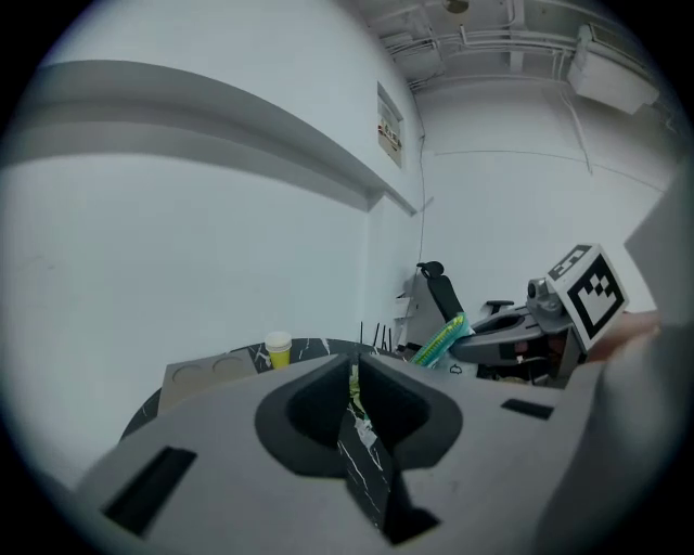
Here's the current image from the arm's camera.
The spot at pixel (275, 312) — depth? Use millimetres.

598

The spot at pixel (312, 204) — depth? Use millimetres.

673

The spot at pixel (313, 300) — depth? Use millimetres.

756

